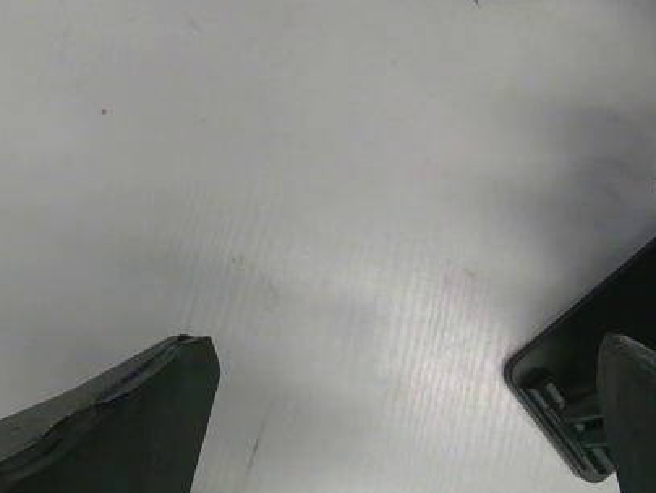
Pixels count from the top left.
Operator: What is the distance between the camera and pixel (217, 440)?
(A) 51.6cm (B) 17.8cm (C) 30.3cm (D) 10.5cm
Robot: C
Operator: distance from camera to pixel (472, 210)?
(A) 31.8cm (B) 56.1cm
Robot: A
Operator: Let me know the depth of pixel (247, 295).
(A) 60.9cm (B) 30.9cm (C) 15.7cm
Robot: B
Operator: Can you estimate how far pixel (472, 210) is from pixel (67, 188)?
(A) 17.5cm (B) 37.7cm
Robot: A
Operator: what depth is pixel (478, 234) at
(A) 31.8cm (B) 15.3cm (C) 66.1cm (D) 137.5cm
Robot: A
